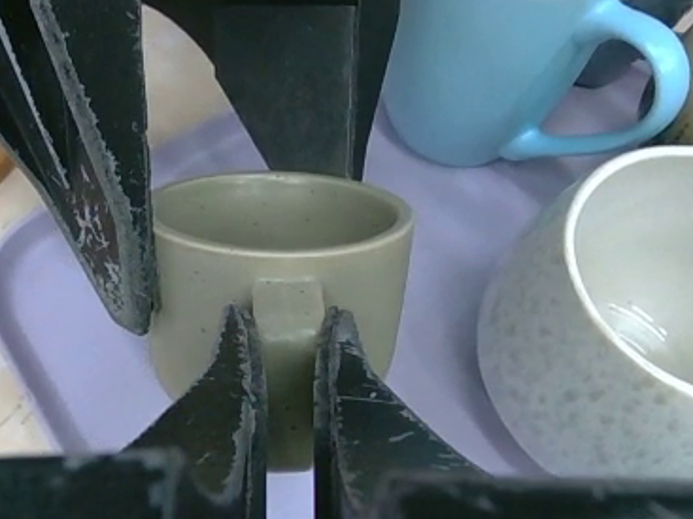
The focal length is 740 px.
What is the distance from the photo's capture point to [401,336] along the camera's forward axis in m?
0.269

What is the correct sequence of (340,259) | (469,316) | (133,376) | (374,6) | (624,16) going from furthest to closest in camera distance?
(469,316) > (133,376) > (624,16) > (374,6) > (340,259)

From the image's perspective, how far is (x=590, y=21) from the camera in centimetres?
22.3

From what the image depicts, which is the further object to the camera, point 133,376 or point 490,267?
point 490,267

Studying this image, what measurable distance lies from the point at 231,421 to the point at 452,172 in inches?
9.06

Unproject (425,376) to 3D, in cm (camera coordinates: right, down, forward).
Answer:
(2.7, 4.1, 26.2)

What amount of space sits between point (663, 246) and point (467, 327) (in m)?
0.073

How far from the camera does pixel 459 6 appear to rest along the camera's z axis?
0.221 meters

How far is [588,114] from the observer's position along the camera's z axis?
32.6cm

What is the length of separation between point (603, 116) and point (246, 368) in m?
0.262

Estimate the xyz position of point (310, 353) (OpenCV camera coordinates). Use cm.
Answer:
(-0.6, 1.6, 12.3)

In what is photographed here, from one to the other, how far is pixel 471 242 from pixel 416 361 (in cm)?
5.5

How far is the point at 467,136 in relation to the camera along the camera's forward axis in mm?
279

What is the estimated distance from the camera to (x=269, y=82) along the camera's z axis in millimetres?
210

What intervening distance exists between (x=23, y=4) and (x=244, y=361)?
8.9cm

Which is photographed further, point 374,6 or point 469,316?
point 469,316

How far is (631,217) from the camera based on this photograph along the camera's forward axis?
22.1 centimetres

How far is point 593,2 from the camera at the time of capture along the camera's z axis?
0.217 meters

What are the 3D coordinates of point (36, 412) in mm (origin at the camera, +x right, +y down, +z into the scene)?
(-102, 50, 238)

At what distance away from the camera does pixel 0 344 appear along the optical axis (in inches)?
9.71

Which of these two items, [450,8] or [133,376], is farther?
[133,376]

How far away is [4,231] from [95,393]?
0.081 metres

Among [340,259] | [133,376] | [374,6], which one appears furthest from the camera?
[133,376]
